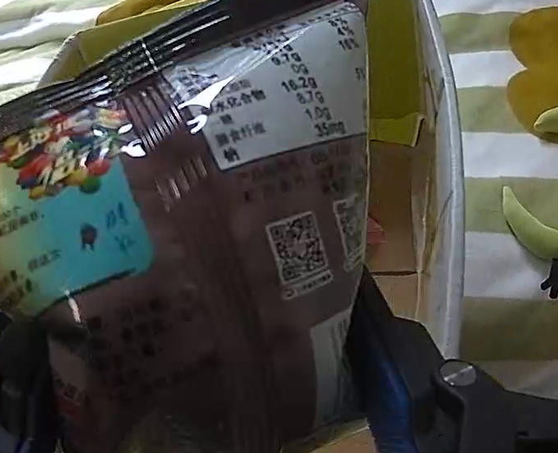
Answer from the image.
Question: How far is the surface at (95, 277) away from the surface at (484, 244) (m)? Return JSON.
Answer: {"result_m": 0.461}

Question: The surface at (179, 152): less than 0.03 m from camera? Return JSON.
Answer: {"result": false}

Question: Any idea how far the surface at (140, 414) is from the surface at (341, 413) (m)? Return JSON.
Answer: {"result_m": 0.041}

